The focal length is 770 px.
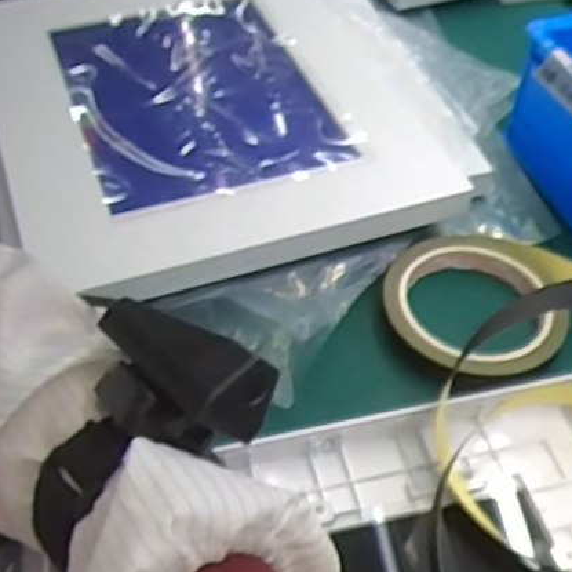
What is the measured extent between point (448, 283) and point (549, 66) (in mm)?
145

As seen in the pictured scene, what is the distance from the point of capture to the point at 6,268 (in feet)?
1.060

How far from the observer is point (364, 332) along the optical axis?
16.46 inches

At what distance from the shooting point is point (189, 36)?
22.56 inches

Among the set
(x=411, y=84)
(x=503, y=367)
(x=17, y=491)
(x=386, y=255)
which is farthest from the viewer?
(x=411, y=84)

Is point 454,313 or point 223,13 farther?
point 223,13

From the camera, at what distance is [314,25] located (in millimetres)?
633

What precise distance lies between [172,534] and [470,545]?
17.3 cm

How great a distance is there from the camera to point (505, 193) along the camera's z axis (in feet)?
1.644

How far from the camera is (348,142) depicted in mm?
475

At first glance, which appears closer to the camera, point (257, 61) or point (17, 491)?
point (17, 491)

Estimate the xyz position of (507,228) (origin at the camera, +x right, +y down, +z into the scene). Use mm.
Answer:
(139, -36, 484)

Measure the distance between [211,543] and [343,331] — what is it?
0.673 feet

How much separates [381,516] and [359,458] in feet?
0.099

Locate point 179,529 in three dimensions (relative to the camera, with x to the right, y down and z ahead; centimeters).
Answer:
(-2.9, 6.7, 21.0)

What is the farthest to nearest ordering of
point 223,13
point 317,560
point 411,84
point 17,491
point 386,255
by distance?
point 223,13 > point 411,84 > point 386,255 > point 17,491 > point 317,560

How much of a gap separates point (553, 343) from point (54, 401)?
0.828 feet

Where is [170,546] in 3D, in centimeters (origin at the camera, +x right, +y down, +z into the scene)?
(-3.2, 7.1, 20.9)

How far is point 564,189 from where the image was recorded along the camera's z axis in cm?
48.0

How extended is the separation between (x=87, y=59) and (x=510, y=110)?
30.4 cm

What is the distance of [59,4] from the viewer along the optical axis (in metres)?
0.632

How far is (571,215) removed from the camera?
473mm

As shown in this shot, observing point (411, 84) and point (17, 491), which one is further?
point (411, 84)
